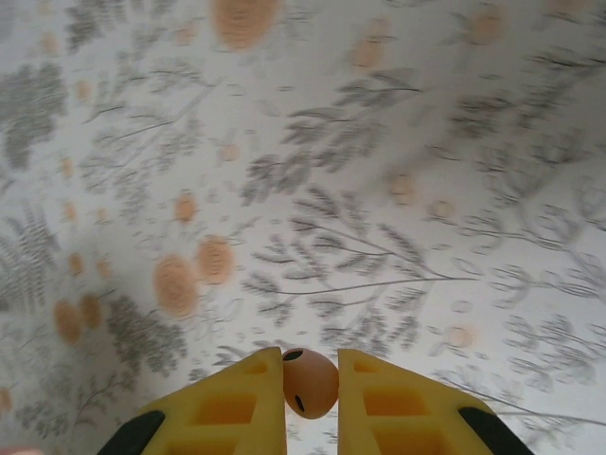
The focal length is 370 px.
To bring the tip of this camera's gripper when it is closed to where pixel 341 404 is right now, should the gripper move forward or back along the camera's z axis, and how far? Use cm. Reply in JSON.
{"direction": "back", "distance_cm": 2.4}

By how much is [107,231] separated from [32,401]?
23.0cm

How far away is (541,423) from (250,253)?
0.500 feet

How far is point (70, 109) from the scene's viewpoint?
28.1 cm

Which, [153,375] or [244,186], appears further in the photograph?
[153,375]

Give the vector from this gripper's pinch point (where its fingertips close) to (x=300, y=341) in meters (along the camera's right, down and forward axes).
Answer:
(-0.004, 0.025, 0.104)

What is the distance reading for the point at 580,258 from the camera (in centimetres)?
13.2

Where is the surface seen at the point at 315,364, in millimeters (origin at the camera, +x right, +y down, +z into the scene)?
(2, 31, 84)

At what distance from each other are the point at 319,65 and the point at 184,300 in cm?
16.3

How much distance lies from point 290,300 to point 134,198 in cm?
13.6

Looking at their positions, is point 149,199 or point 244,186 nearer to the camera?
point 244,186

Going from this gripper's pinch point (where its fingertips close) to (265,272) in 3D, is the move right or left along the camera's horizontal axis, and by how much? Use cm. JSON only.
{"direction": "left", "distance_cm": 2.3}

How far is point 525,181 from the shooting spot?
139 millimetres

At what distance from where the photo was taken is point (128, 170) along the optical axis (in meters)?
0.25

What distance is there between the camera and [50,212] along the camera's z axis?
12.22 inches

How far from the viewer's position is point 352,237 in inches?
6.93

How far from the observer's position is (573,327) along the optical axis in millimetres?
136

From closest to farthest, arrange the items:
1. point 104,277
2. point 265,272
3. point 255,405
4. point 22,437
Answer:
1. point 255,405
2. point 265,272
3. point 104,277
4. point 22,437

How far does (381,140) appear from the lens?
0.17 metres

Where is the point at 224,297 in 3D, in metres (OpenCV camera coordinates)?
(-0.048, 0.042, 0.221)

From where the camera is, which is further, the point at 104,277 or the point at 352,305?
the point at 104,277

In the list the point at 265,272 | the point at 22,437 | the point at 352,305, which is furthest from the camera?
the point at 22,437

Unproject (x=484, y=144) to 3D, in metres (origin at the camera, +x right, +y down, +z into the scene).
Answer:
(0.070, -0.032, 0.144)

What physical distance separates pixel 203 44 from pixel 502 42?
0.15 meters

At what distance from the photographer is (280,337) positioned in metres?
0.20

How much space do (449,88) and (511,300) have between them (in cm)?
8.8

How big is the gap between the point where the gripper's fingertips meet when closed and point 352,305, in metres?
0.09
